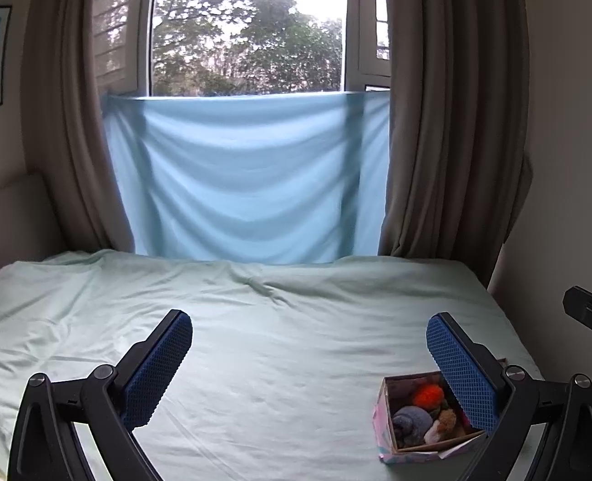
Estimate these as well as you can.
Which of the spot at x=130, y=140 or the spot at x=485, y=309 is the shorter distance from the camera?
The spot at x=485, y=309

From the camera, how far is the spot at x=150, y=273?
38.5 in

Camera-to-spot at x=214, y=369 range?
25.2 in

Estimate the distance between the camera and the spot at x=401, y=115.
31.4 in

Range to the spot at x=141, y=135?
41.4 in

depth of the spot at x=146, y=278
37.3 in

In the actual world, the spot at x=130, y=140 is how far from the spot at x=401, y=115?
44.3 in

